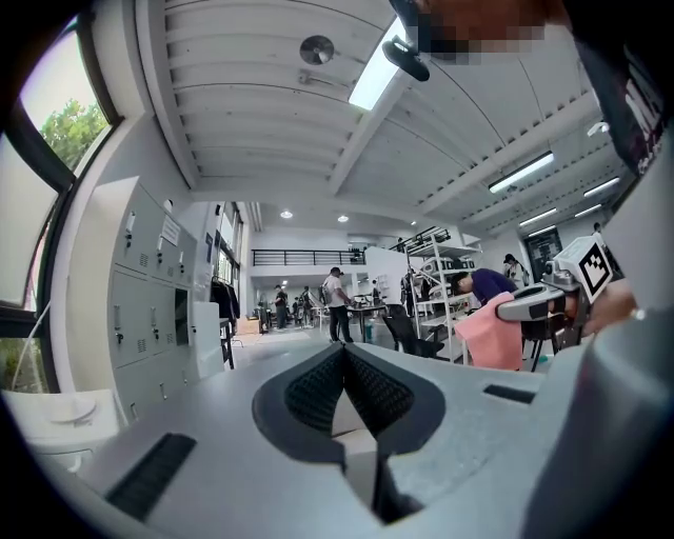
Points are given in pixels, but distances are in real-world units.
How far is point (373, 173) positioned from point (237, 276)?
16.711ft

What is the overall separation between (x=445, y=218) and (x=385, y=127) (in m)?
2.855

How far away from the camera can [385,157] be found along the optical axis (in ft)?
5.729

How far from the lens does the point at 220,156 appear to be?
4.410 ft

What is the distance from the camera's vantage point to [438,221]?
313.5cm

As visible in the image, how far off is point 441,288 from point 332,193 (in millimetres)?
2213

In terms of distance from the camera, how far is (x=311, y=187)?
2.043 m

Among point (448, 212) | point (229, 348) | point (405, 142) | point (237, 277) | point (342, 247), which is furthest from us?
point (342, 247)

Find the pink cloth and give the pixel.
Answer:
[489, 331]

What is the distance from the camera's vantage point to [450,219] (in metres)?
3.360

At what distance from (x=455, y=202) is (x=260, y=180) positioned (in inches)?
144.63

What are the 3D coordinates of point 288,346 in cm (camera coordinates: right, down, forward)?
(-109.4, 170.5, 309.1)

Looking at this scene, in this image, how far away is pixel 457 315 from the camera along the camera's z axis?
7.181 feet

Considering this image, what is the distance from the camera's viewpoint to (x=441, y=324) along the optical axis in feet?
5.740

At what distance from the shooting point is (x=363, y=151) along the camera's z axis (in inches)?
64.58

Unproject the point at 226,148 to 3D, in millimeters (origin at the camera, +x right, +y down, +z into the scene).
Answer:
(-1234, -1305, 1280)

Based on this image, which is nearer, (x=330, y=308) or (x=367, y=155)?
(x=367, y=155)

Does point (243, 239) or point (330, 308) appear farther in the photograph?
point (243, 239)
